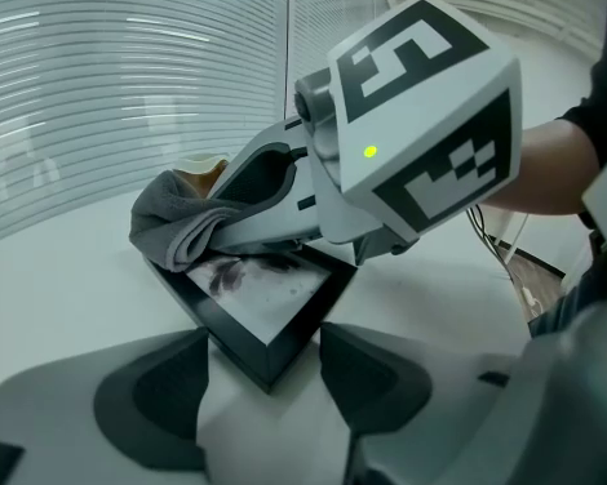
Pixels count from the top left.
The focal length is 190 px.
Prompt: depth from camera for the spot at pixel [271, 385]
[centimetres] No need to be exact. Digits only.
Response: 8

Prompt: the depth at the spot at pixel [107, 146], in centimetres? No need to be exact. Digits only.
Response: 22

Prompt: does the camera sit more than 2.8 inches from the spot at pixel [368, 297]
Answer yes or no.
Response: Yes.

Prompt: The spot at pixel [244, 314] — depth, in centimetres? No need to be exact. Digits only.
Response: 11

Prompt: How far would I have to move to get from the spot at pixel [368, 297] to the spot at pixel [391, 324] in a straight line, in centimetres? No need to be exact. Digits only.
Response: 3

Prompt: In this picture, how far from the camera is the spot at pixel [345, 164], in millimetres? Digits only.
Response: 71

